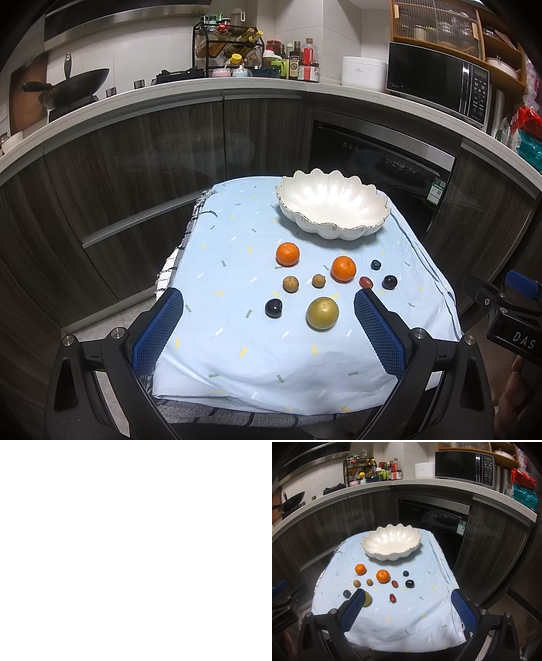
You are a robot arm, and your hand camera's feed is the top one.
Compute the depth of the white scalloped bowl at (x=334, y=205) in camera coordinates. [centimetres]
55.3 cm
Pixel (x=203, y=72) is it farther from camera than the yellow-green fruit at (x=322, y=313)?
Yes
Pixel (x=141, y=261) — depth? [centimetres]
67.8 cm
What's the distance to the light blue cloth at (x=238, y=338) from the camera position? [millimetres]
269 mm
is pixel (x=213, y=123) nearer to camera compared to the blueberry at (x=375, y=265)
No
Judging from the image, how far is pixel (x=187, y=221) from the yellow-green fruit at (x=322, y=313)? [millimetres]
616 mm
